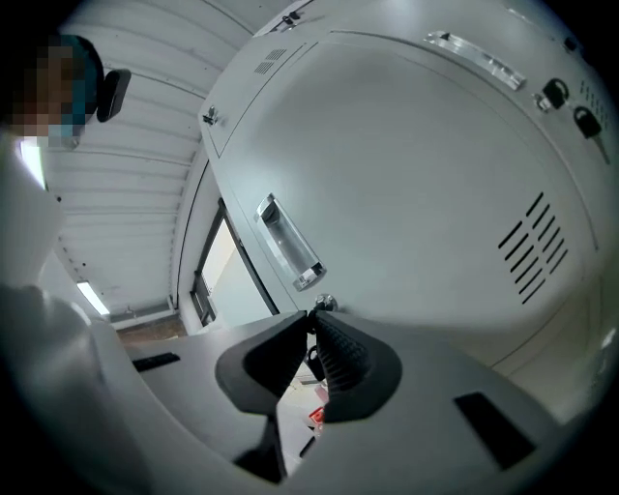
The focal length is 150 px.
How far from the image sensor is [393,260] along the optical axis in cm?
10.2

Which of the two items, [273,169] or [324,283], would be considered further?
[273,169]

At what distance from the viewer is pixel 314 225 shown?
135mm

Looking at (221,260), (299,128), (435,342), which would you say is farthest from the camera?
(221,260)

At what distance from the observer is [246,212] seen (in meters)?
0.19

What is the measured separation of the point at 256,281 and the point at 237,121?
126.9 cm

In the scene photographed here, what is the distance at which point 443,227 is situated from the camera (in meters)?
0.08

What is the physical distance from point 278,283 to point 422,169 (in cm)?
17.5

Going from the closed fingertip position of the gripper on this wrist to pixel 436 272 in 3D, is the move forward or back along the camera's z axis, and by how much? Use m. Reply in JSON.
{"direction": "back", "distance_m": 0.021}

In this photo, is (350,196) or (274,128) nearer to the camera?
(350,196)

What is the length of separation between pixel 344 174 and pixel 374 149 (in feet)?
0.11

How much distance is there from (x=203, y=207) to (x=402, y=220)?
2089 mm

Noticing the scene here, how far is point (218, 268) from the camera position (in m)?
1.97

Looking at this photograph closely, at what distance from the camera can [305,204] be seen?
0.14 m

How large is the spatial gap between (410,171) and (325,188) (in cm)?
7.1

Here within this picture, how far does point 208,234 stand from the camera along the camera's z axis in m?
1.92

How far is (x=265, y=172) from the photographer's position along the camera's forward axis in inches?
6.53

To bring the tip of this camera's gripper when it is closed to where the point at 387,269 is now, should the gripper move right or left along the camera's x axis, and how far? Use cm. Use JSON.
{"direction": "right", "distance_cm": 6.4}

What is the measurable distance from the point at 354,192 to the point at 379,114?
7.5 cm

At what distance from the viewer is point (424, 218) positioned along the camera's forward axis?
0.291 feet

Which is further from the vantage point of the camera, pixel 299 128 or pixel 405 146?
pixel 299 128

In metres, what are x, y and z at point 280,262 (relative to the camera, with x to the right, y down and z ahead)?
(-0.036, 0.022, 0.159)

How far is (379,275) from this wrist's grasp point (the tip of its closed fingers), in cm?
6.5

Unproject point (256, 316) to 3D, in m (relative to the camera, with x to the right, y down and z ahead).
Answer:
(-0.638, 0.850, 1.509)

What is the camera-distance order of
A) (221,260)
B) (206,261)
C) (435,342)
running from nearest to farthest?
1. (435,342)
2. (221,260)
3. (206,261)

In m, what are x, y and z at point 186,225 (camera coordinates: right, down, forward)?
(-1.727, -0.225, 1.633)

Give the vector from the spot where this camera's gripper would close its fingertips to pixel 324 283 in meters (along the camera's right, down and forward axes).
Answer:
(0.018, -0.014, 0.027)
